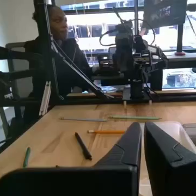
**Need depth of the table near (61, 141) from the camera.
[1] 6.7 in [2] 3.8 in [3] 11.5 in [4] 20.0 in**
4

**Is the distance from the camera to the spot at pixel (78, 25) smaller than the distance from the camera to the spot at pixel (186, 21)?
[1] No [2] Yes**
1

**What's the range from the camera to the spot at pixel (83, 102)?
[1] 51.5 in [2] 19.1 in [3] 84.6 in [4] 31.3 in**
4

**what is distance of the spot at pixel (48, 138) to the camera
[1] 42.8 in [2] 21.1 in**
2

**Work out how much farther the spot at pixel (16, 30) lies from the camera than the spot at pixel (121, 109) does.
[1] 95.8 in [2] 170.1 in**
1

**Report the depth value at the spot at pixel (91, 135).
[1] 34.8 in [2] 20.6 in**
2

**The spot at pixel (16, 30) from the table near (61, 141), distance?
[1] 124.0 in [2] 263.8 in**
1

